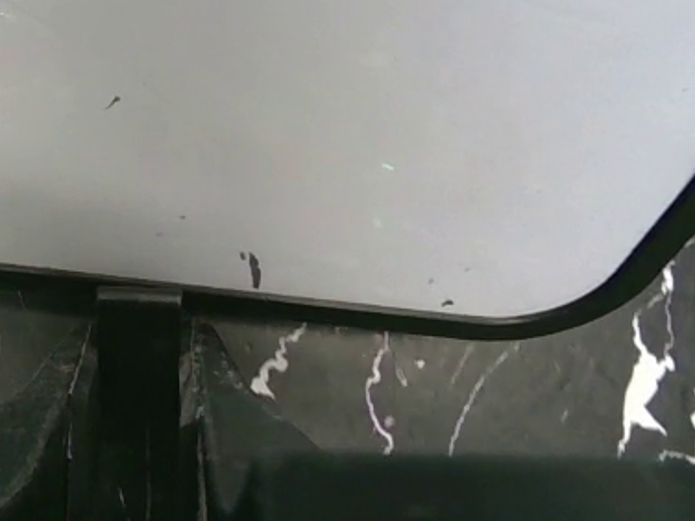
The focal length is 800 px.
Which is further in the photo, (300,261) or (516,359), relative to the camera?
(516,359)

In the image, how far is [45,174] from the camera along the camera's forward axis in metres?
0.104

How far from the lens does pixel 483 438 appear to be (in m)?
0.165

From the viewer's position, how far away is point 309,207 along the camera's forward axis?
110mm

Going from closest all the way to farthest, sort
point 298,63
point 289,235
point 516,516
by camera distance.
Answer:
point 516,516 → point 298,63 → point 289,235

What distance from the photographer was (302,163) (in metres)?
0.103

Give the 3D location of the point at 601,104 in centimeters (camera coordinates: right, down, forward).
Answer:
(2.7, -1.7, 9.6)

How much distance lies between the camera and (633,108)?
9.7cm

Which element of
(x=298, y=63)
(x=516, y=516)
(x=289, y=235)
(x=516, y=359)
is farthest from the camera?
(x=516, y=359)

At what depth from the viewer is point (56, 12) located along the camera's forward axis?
82mm

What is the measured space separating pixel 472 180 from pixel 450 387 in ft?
0.225

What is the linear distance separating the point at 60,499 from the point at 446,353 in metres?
0.100

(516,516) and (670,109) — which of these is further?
(670,109)

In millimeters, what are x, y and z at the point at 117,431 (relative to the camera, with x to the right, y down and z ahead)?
(-44, 33, 150)

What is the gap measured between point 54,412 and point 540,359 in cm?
10.3

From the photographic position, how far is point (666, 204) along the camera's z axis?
0.368 feet

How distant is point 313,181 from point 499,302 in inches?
1.62

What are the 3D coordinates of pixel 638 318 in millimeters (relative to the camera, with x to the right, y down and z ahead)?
(56, 11, 174)

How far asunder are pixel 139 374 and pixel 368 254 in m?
0.055

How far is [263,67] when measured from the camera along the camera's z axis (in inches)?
3.51

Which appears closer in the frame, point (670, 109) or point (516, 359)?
point (670, 109)

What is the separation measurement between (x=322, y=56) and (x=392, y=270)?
0.042 meters

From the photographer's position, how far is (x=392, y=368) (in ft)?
0.532
